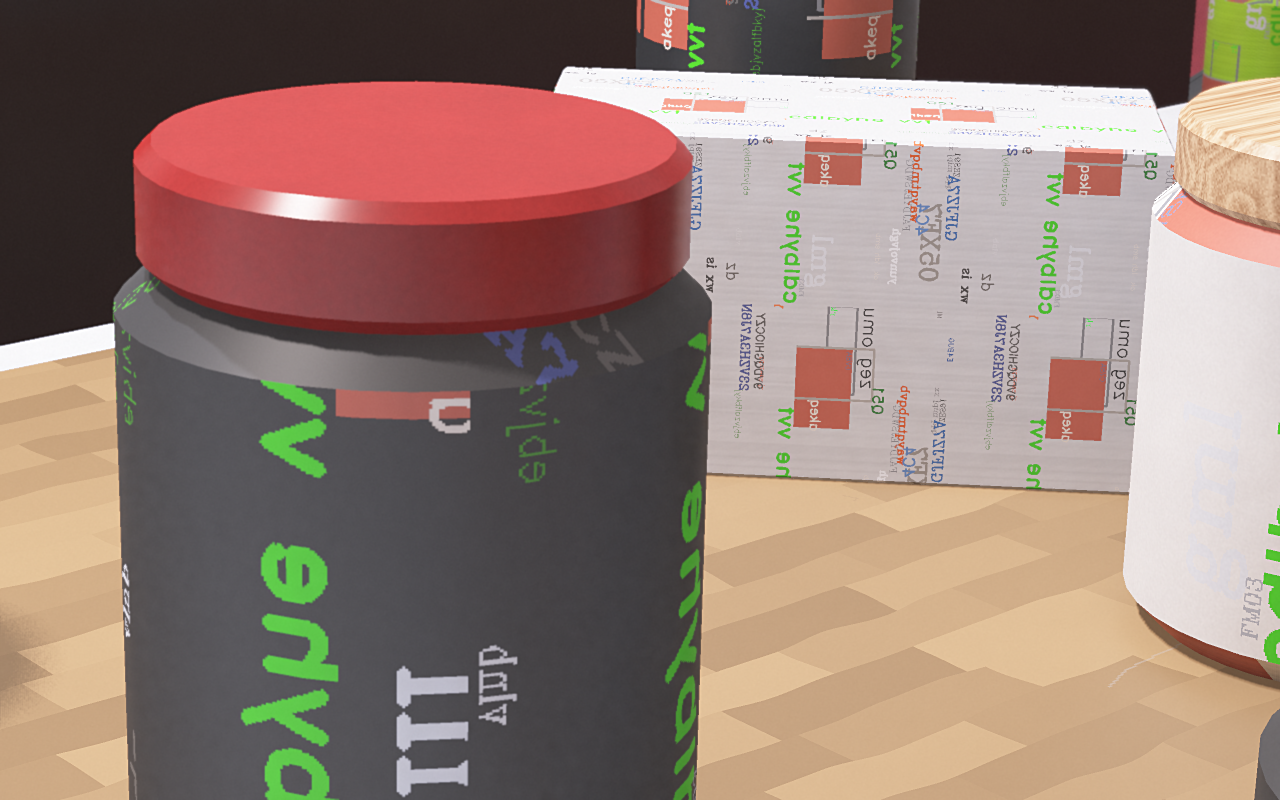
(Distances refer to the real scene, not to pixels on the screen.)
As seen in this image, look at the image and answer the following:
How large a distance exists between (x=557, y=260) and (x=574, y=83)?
0.352 m

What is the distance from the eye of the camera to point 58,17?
107.1cm

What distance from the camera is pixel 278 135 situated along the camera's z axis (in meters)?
0.348

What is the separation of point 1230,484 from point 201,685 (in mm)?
256

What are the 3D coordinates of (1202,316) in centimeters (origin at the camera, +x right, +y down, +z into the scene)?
(10.2, -1.5, 54.0)

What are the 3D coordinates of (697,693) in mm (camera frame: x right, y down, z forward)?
(7, 36, 365)

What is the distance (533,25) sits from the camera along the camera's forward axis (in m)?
1.225

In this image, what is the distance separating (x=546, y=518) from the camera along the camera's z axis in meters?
0.331

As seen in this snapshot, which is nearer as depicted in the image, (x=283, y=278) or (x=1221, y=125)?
(x=283, y=278)

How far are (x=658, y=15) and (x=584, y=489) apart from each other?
43.9cm

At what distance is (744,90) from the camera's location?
67.0 cm

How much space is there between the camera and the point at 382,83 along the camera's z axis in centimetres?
37.7

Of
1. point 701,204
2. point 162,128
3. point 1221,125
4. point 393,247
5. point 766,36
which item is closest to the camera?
point 393,247

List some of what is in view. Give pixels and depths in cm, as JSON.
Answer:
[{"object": "jar", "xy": [412, 449], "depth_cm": 32.3}]

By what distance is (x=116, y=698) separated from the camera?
1.744 feet

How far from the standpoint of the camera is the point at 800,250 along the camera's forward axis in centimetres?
63.5

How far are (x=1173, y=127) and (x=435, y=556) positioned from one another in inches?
28.18
